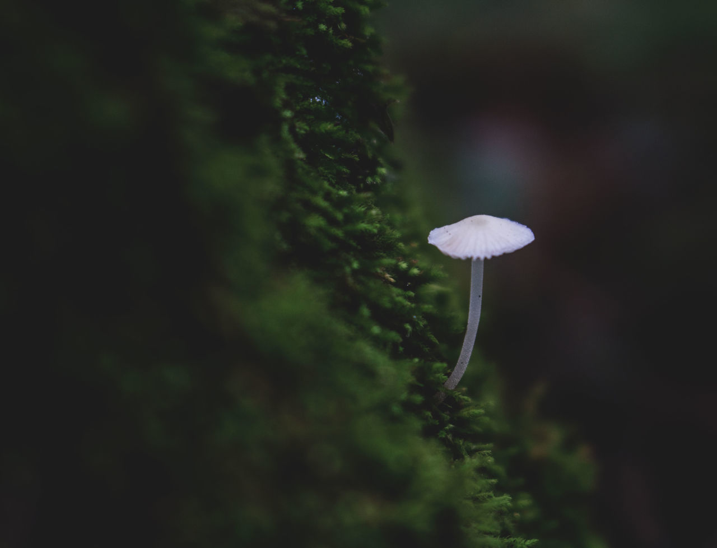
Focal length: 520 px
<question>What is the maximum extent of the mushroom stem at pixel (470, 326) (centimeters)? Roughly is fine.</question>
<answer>roughly 2 cm</answer>
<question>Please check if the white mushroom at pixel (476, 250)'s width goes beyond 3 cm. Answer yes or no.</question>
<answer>no</answer>
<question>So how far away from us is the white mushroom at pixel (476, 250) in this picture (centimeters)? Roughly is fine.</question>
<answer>roughly 6 cm</answer>
